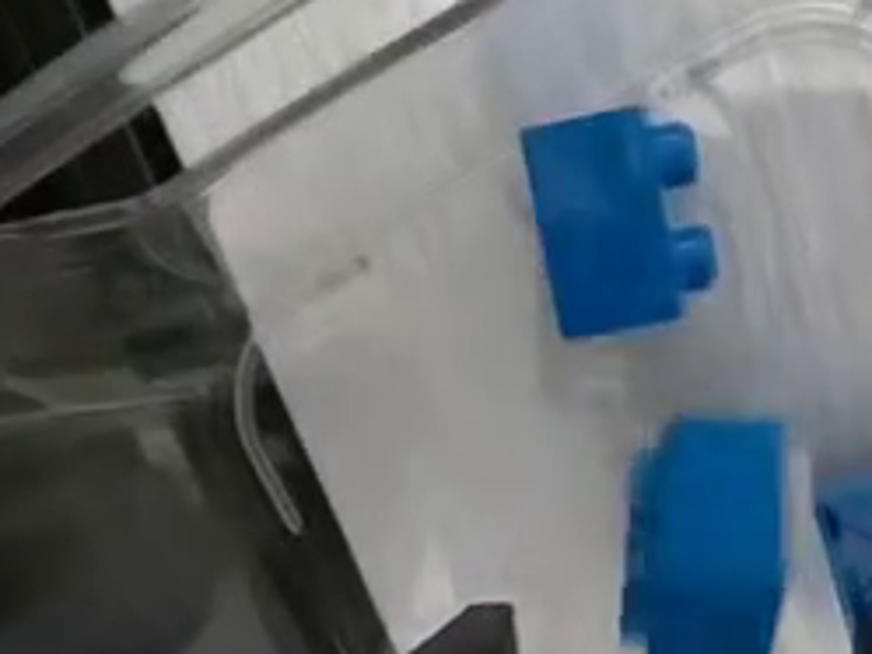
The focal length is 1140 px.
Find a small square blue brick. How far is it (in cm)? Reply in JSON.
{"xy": [705, 564], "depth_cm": 17.1}
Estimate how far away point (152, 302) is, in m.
0.221
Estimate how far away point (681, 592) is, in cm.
17.3
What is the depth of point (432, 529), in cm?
22.4
